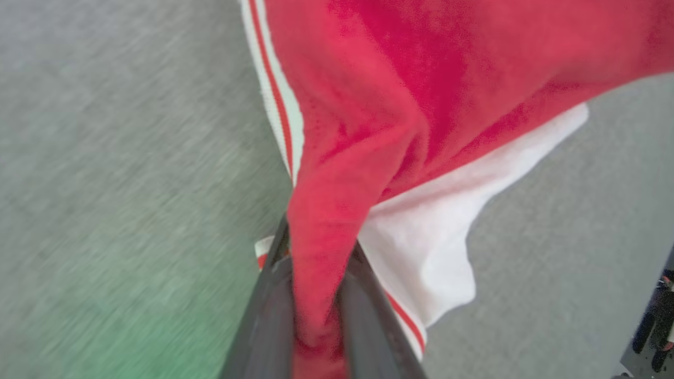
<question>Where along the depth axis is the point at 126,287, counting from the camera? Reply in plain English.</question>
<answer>The camera depth at the point at 126,287 is 0.086 metres.</answer>
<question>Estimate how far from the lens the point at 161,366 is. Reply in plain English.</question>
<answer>From the viewpoint of this photo, the point at 161,366 is 0.088 metres away.</answer>
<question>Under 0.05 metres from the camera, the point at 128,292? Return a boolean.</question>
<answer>False</answer>
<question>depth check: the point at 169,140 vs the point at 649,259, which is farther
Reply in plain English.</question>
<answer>In this photo, of the point at 169,140 and the point at 649,259, the more distant one is the point at 649,259.</answer>
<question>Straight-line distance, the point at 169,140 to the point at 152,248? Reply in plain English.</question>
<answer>Measured in 3D, the distance from the point at 169,140 to the point at 152,248 is 0.032 metres.</answer>
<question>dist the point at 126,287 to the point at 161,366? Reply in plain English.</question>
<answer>The point at 126,287 and the point at 161,366 are 0.025 metres apart.</answer>
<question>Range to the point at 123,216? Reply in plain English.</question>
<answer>The camera's distance to the point at 123,216 comes out to 0.085 metres.</answer>
